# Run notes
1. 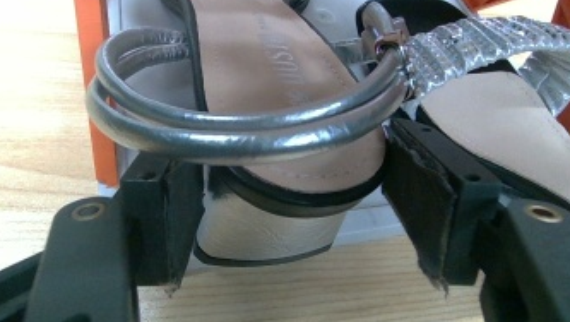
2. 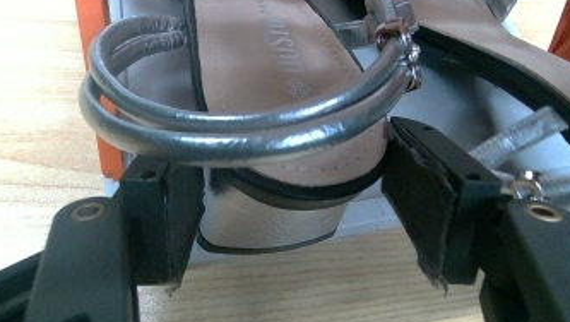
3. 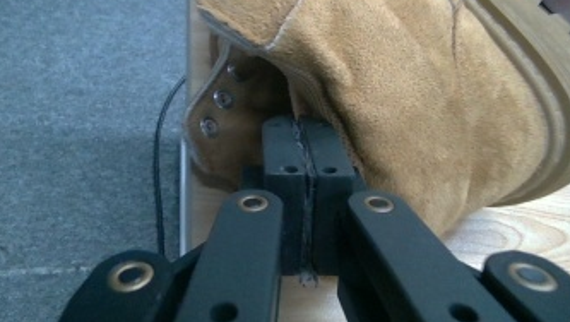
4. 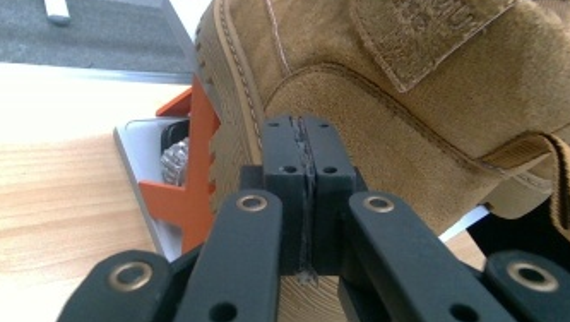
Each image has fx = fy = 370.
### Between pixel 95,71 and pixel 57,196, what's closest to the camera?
Should be pixel 57,196.

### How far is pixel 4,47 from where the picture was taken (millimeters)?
Around 1075 millimeters.

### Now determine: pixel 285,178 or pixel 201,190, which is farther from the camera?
Pixel 201,190 is further away.

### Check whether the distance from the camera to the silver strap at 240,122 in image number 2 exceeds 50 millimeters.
Yes

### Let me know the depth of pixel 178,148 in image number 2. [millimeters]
70 millimeters.

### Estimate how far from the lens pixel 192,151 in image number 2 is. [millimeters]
Looks like 70 millimeters.

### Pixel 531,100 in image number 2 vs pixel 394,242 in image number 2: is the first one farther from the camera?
No

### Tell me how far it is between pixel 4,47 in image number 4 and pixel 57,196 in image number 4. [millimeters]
It comes to 1075 millimeters.

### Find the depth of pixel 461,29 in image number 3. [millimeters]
I'd say 138 millimeters.

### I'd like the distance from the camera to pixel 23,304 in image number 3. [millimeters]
Somewhere near 620 millimeters.

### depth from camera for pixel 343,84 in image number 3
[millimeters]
About 99 millimeters from the camera.

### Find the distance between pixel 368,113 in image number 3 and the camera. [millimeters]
It's about 101 millimeters away.

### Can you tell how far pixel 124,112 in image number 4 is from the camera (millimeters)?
Pixel 124,112 in image number 4 sits about 399 millimeters away.

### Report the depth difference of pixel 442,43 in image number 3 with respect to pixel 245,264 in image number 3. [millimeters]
Just about 74 millimeters.

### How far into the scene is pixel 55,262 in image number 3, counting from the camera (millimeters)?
I'd say 667 millimeters.

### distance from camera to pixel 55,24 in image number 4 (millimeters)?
Estimated at 1231 millimeters.

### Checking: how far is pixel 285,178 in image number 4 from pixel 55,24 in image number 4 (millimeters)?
It's about 1472 millimeters.

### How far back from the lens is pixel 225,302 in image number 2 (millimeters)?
About 128 millimeters from the camera.

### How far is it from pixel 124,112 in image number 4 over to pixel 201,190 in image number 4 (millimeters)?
Looks like 194 millimeters.

